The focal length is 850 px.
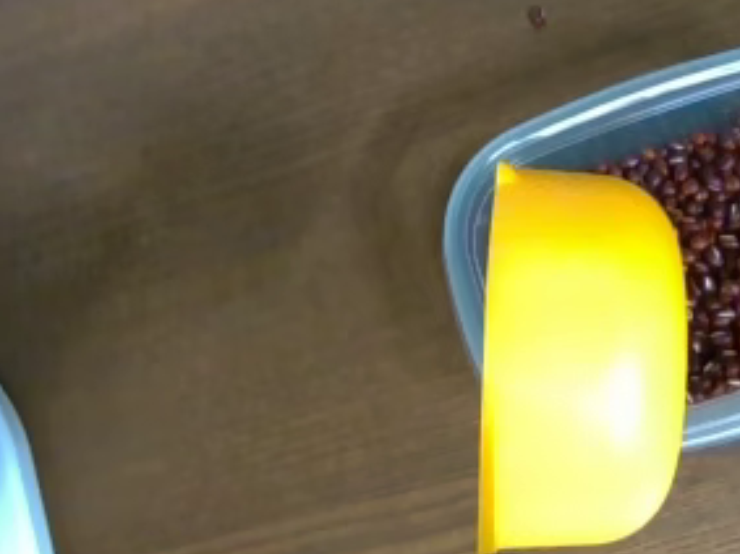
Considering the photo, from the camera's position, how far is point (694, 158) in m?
0.297

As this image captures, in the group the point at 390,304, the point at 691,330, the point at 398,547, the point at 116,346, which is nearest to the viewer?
the point at 691,330

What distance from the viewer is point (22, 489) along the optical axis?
1.185 feet

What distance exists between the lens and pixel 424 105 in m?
0.380

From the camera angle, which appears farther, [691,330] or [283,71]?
[283,71]

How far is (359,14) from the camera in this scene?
40.0 cm

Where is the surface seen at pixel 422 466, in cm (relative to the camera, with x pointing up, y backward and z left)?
(-7.7, -34.1, -2.2)

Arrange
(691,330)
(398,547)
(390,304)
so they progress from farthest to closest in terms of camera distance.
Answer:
(390,304)
(398,547)
(691,330)

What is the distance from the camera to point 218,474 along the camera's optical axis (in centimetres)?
36.3

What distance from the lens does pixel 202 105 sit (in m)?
0.408

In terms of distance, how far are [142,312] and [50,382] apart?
0.050m

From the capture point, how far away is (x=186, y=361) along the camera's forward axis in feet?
1.242

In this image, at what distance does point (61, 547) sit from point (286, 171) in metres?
0.186

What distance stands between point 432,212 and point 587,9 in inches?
4.49

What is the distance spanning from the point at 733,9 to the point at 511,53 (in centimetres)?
9.8

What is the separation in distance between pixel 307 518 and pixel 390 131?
16.9 centimetres

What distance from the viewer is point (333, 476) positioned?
0.349 metres

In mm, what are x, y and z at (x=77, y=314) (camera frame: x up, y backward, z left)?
(-18, -398, 126)

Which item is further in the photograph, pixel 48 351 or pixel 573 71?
pixel 48 351

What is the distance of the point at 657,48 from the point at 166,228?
0.230m

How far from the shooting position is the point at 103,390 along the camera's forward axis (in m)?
0.386

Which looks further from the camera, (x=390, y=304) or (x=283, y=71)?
(x=283, y=71)

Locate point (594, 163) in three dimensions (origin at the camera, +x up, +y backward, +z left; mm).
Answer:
(41, -303, -82)
